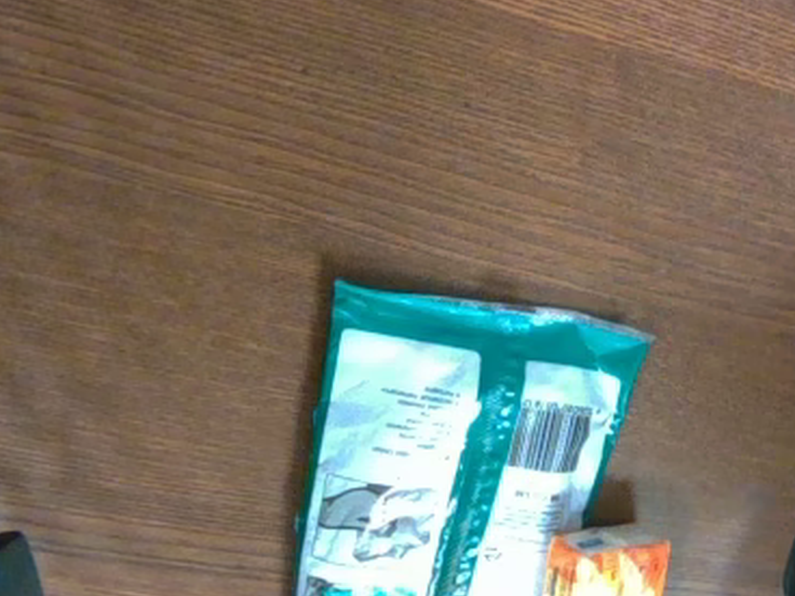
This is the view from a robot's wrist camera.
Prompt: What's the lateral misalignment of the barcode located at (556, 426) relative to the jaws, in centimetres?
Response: Should be 6.9 centimetres to the right.

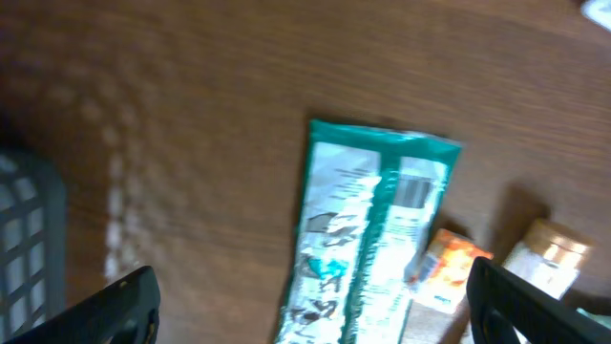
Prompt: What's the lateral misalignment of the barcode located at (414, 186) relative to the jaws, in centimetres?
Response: Should be 10.0 centimetres to the right.

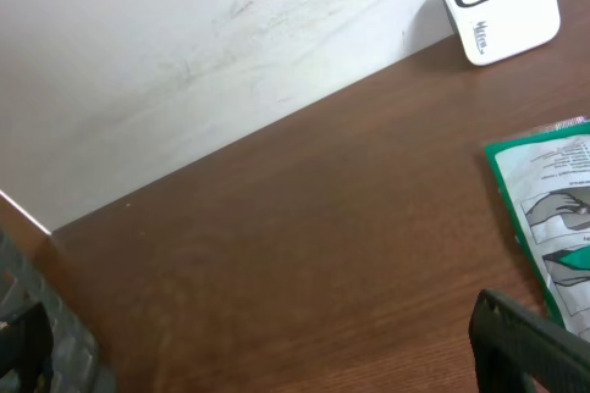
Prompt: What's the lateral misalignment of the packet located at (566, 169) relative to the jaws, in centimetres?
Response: Should be 21.2 centimetres to the right.

